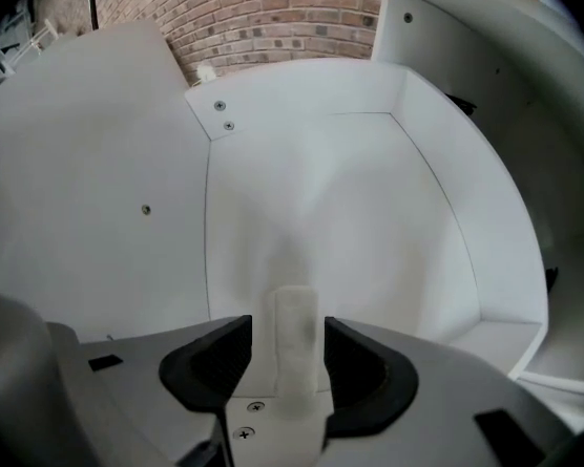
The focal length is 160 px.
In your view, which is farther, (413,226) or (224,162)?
(224,162)

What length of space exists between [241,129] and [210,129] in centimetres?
4.5

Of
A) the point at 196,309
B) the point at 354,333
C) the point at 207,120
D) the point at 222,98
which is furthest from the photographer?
the point at 207,120

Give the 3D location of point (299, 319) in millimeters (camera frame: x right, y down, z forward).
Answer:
(7, 77, 131)

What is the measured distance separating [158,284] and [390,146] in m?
0.28

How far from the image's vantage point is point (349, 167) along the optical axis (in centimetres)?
17.1

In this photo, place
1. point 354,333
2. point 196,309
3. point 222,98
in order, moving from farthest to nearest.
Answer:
point 222,98 > point 196,309 > point 354,333

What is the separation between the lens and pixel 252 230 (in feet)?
0.53

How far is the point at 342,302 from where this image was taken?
0.13 meters

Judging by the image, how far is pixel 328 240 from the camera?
0.15 meters

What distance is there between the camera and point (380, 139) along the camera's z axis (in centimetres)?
18.0

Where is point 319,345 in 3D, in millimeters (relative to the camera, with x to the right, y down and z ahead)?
(25, 100, 122)

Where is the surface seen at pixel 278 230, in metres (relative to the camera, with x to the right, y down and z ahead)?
(-0.013, -0.003, 0.157)

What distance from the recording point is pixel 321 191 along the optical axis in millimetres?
165

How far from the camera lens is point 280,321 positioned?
0.13 metres

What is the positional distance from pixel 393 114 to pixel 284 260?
0.27 meters

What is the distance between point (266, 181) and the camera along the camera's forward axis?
0.581 feet

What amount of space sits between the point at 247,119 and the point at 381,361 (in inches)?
10.79

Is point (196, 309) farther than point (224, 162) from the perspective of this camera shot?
No

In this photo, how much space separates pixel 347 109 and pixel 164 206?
0.26m

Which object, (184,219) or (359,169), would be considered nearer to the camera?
(184,219)

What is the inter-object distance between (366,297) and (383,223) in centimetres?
7.5

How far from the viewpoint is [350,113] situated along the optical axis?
0.656 ft
